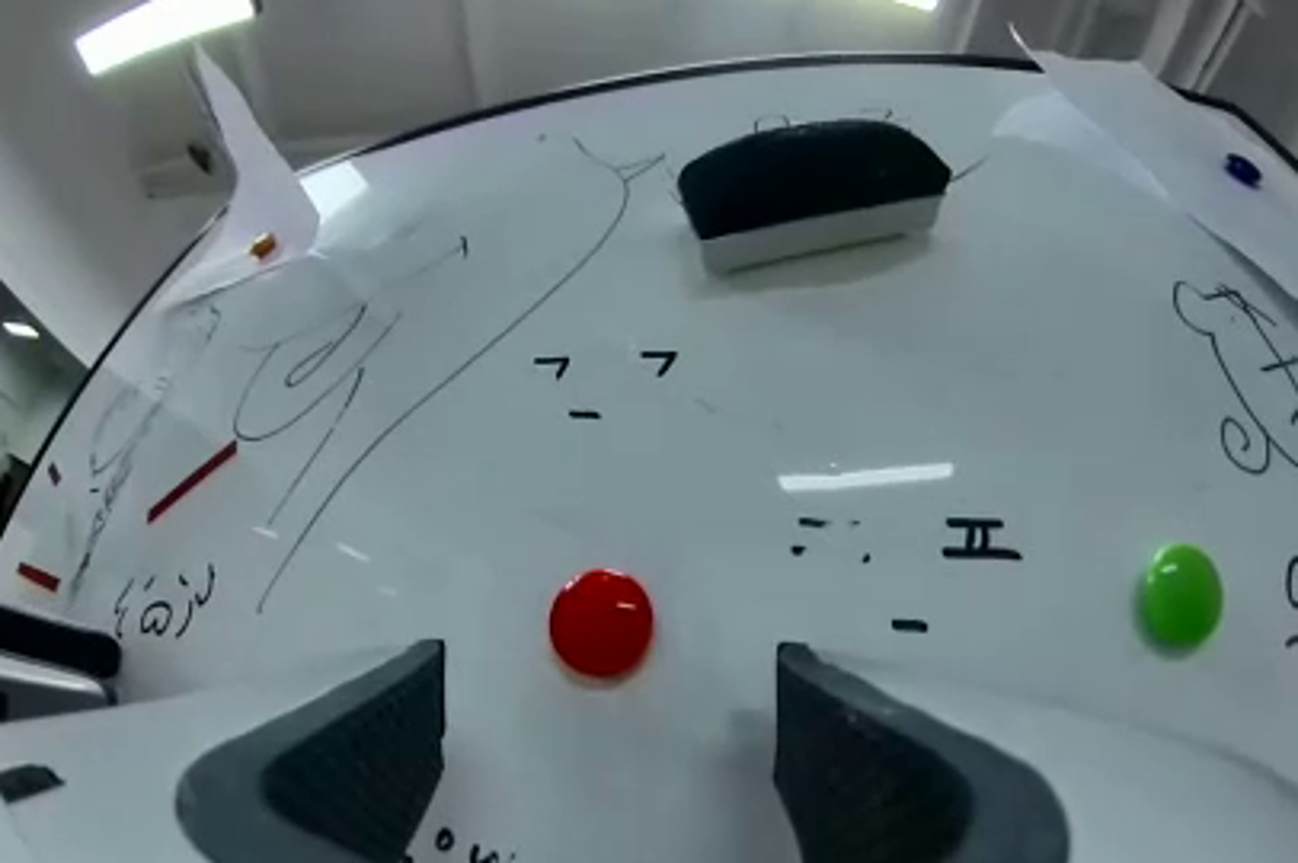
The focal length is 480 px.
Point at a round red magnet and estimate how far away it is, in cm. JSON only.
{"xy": [599, 624], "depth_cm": 13.0}
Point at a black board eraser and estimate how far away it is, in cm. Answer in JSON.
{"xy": [820, 186], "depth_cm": 18.1}
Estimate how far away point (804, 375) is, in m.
0.166
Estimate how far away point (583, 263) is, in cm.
23.6
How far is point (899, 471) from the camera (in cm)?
13.6
